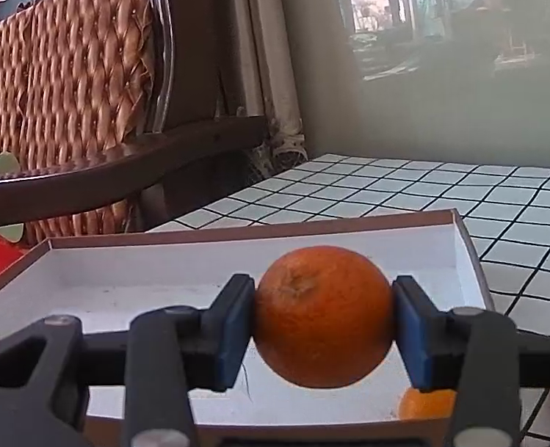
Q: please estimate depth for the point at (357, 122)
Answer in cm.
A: 74.6 centimeters
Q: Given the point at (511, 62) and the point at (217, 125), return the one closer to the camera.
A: the point at (511, 62)
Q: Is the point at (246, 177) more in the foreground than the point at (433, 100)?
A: nope
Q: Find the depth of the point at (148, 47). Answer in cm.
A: 70.7 centimeters
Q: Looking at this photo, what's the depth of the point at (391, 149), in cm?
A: 72.3 centimeters
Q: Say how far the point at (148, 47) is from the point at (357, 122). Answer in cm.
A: 30.8 centimeters
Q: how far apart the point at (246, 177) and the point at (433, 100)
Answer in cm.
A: 29.6 centimeters
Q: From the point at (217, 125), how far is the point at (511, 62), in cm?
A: 37.7 centimeters
